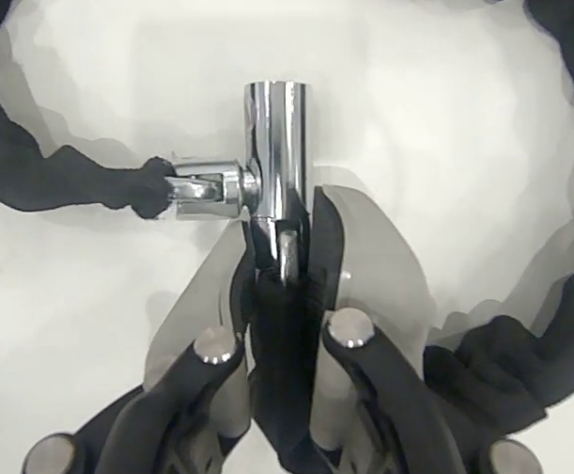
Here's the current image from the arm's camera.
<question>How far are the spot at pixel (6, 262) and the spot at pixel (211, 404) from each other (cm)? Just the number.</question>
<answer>8.9</answer>
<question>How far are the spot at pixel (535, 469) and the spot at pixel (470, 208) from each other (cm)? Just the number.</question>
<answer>7.7</answer>
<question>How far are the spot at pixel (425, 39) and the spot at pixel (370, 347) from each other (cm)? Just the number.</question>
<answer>8.7</answer>
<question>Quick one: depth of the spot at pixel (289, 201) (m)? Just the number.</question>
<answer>0.112</answer>
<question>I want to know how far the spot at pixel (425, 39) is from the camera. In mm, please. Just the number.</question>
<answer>121</answer>
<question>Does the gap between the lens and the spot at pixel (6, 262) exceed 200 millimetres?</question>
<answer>no</answer>
